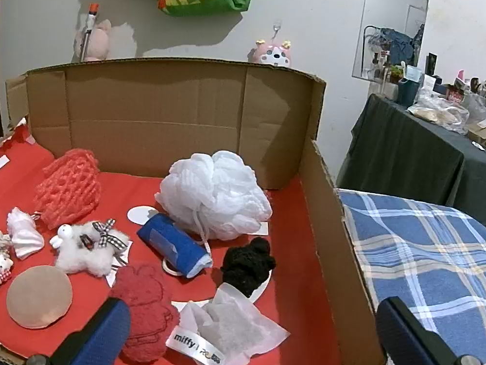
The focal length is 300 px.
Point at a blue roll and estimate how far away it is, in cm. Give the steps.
Pixel: (187, 257)
Endpoints: (165, 258), (187, 234)
Size in the image = √((187 − 165)² + (258 − 234)²) = 33 px
Physical size ≈ 2.4 cm
Depth = focal length × physical size / size in the image = 300 × 2.4 / 33 = 21.8 cm
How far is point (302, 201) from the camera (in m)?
0.276
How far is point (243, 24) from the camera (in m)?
0.963
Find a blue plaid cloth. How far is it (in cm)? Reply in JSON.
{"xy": [468, 290], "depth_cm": 22.0}
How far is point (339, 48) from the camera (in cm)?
100.7
